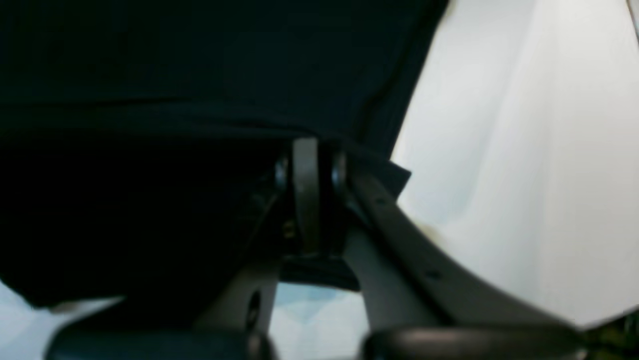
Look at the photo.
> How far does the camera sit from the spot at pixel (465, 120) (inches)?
8.6
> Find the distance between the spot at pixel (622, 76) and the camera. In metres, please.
0.261
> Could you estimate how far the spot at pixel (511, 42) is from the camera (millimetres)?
229
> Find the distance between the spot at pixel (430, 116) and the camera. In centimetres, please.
21.0
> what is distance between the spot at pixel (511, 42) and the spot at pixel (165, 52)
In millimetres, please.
266
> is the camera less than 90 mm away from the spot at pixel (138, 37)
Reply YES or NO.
NO
